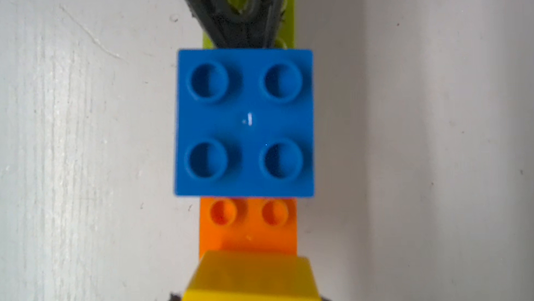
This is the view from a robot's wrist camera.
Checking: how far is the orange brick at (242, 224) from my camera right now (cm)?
The depth is 10.3cm.
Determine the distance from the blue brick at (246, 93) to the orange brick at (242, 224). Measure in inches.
Straight line: 1.5in.
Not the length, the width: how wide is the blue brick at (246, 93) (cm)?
roughly 3.0cm
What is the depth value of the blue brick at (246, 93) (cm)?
Looks like 8.2cm.
